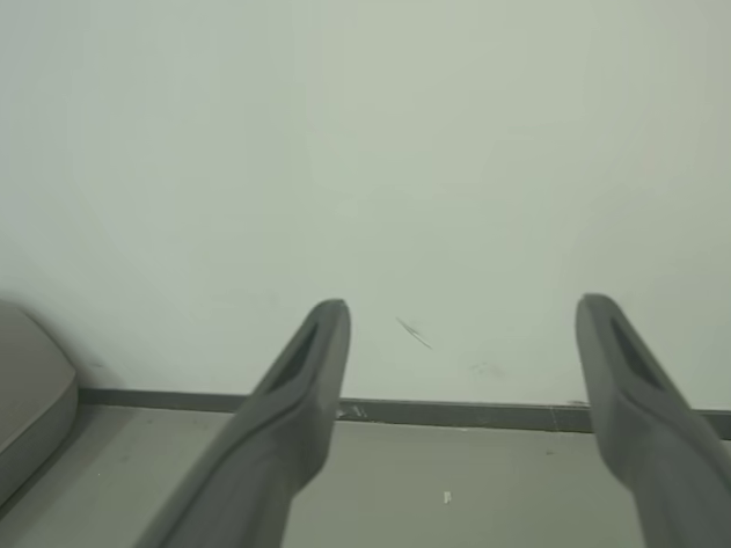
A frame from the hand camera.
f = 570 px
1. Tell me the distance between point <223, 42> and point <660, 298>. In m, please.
0.479 metres
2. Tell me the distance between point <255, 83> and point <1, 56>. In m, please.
0.340 metres
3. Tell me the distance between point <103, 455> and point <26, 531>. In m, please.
0.156 metres
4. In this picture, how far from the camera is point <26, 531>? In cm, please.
95.9 centimetres
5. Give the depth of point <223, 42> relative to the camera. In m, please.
0.562 metres
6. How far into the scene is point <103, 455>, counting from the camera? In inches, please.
41.3 inches
